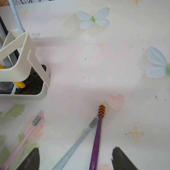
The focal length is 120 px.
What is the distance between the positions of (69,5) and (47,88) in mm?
303

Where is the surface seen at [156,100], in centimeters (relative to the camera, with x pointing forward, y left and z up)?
(25.0, -14.3, -3.1)

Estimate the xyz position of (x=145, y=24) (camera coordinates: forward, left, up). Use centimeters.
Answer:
(34.4, -16.7, 15.9)

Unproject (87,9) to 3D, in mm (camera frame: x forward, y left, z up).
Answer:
(390, -5, 233)

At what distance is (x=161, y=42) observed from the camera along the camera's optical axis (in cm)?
31.3

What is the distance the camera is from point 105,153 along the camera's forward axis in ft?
0.701

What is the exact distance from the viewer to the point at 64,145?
0.730 ft

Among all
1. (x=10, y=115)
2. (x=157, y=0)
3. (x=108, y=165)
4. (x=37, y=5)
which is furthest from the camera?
(x=37, y=5)

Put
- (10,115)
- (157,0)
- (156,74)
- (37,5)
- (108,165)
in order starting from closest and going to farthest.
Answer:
(108,165) < (10,115) < (156,74) < (157,0) < (37,5)

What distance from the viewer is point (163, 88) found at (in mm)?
261

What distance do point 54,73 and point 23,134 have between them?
14.5 cm

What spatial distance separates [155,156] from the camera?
210 mm

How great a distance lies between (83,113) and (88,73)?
0.308 feet

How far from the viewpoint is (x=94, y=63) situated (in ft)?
0.978

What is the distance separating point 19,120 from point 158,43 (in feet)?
1.235

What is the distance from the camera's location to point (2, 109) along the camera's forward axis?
0.261 m

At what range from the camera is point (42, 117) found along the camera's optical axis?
0.810 ft

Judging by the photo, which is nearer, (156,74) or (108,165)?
(108,165)

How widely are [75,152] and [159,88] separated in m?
0.211

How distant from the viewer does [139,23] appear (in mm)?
346

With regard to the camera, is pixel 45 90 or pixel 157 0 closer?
pixel 45 90

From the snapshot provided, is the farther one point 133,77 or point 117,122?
point 133,77

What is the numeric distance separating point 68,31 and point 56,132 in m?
0.271
